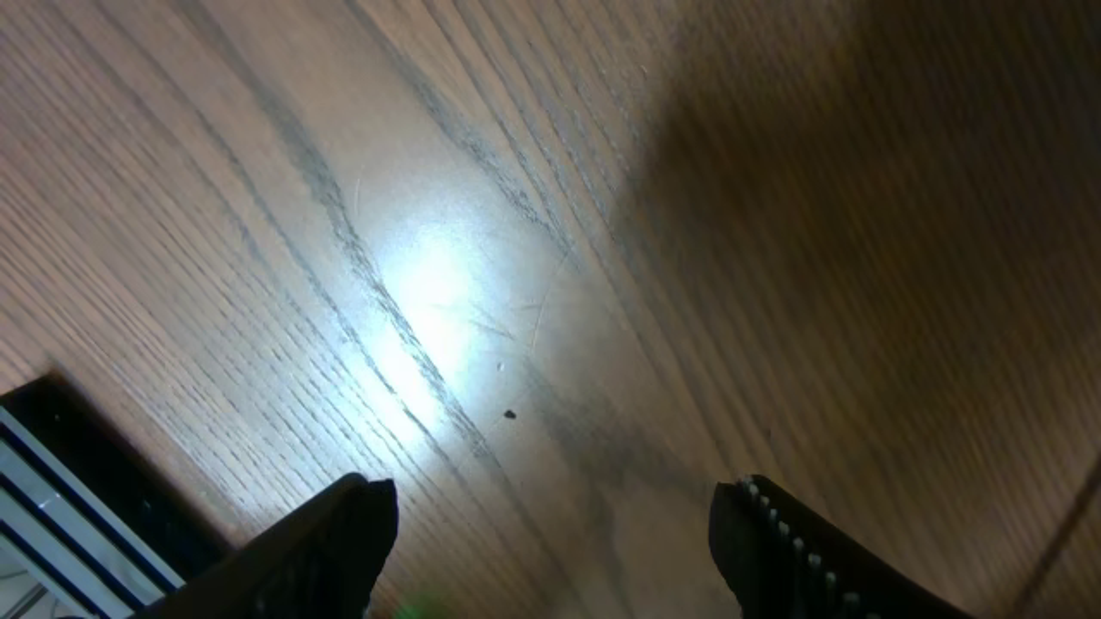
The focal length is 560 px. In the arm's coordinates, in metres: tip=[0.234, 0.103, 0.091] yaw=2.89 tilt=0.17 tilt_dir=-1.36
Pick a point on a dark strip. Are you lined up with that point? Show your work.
Dark strip: at (9, 487)
Going straight down, the gripper lands at: (574, 318)
Offset right in the image: about -0.229 m
Offset up in the image: about -0.080 m
Image right, in the arm's axes = (cos(yaw), sin(yaw)) = (cos(2.89), sin(2.89)) = (-0.969, 0.249)
Image up, in the arm's axes = (-sin(yaw), cos(yaw)) = (-0.249, -0.969)
Move = offset right * image right + offset up * image up = -0.229 * (-0.969, 0.249) + (-0.080) * (-0.249, -0.969) = (0.242, 0.020) m
Goal = tip + move = (0.234, 0.103) + (0.242, 0.020) = (0.476, 0.123) m
Length of the move = sqrt(0.242^2 + 0.020^2) = 0.243 m
Lined up (within 0.02 m)? 0.243 >= 0.02, so no
